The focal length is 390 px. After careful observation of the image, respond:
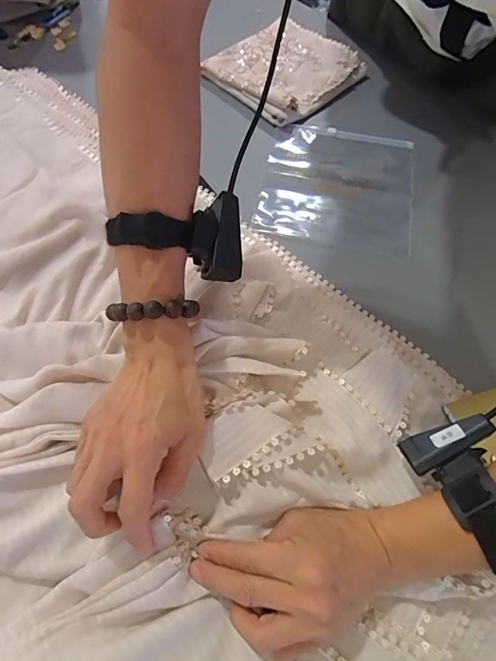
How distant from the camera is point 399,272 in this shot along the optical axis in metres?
0.47

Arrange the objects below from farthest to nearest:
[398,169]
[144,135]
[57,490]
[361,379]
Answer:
[398,169]
[361,379]
[57,490]
[144,135]

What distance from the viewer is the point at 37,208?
45.0 cm

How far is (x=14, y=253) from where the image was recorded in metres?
0.43

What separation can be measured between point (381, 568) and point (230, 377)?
0.19 m

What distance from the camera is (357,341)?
0.42 metres

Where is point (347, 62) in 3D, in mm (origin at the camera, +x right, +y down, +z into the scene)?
(152, -410, 599)

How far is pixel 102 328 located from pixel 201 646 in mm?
280

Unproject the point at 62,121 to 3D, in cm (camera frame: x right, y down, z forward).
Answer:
(-26.1, -29.3, 55.0)

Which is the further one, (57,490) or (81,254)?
(81,254)

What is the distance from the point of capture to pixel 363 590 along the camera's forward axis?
28.1 cm

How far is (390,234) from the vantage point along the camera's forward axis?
487 millimetres

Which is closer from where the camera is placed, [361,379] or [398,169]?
[361,379]

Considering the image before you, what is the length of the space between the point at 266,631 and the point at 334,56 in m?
0.71

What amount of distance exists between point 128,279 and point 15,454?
0.17 metres

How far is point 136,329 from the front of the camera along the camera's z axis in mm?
308

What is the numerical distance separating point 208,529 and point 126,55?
1.179 feet

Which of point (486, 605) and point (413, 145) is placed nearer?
point (486, 605)

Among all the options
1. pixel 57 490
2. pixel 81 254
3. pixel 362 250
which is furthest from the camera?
pixel 362 250

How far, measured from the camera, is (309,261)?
0.47m

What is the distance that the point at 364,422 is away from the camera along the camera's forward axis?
1.167 ft

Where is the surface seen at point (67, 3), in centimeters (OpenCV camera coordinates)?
(-32.2, -58.1, 69.7)

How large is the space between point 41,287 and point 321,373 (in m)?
0.31
